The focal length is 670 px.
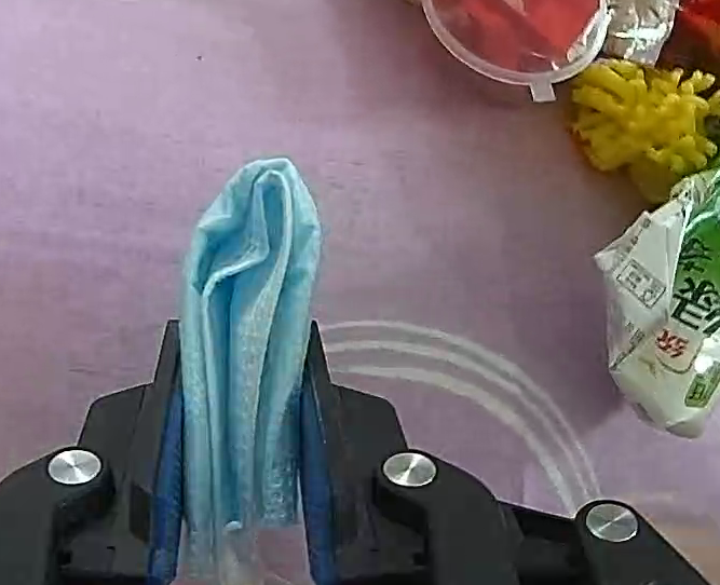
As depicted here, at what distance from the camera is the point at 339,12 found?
192 mm

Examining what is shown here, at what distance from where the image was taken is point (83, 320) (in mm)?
137

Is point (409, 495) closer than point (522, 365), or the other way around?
point (409, 495)

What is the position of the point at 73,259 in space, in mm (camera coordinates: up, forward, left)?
(6, 139, 64)

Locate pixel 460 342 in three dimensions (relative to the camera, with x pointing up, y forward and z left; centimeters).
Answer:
(-1.3, 17.3, -2.6)

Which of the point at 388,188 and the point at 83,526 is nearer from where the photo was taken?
the point at 83,526

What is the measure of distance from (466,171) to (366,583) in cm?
14.0

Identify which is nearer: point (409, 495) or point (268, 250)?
point (409, 495)

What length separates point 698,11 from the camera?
0.603 ft

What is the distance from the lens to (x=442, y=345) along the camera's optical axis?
170mm

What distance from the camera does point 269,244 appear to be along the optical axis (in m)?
0.10

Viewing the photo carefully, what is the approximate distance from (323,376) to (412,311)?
70mm

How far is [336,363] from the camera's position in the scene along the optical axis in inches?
6.19

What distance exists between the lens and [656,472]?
0.19 metres

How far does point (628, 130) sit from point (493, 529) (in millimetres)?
152

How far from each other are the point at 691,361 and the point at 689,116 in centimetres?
7.4

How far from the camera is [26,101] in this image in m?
0.14
